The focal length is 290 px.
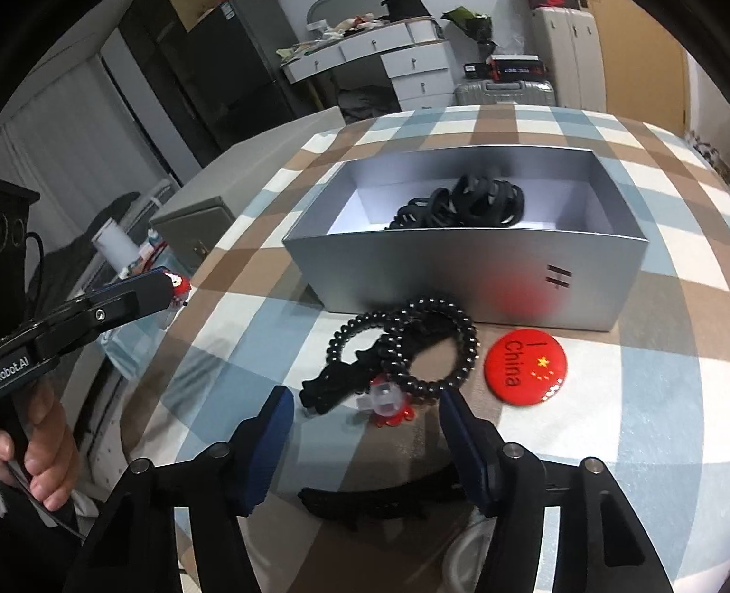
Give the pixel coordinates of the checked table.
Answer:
[669,366]

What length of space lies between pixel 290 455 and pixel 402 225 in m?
0.160

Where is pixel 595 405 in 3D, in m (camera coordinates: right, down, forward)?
(0.110, 0.050, 0.100)

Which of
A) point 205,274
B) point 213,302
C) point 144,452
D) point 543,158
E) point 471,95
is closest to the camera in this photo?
point 543,158

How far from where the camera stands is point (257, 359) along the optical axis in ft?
0.639

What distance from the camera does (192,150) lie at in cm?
222.1

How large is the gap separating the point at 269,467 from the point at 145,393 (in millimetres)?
236

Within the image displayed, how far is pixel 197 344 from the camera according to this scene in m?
0.233

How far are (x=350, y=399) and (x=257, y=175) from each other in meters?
0.397

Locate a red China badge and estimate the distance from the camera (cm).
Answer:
(526, 366), 12.2 cm

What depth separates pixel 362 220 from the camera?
23.6 cm

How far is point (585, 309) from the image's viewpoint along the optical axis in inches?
4.52

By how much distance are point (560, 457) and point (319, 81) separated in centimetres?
229.7

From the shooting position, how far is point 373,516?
0.339 ft

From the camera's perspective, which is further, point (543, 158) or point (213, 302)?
point (213, 302)

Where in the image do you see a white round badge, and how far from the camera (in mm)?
(464, 552), 81 mm

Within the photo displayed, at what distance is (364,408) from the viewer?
126 millimetres

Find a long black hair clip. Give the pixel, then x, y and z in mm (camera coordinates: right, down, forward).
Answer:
(384,502), at (8, 87, 102)

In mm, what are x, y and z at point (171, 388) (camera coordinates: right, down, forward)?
(-172, 78, 208)

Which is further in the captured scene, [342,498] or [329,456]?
[329,456]

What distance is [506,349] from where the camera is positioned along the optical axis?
0.133 meters

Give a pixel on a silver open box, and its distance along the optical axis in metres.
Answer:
(479, 276), 0.128 metres
